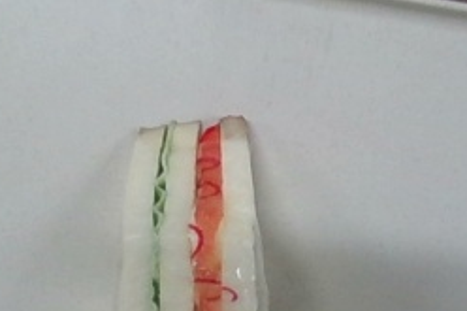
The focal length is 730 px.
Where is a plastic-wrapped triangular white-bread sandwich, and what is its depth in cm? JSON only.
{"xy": [191, 285], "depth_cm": 26.2}
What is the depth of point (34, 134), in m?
0.310
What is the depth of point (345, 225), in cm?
32.4
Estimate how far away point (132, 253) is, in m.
0.271
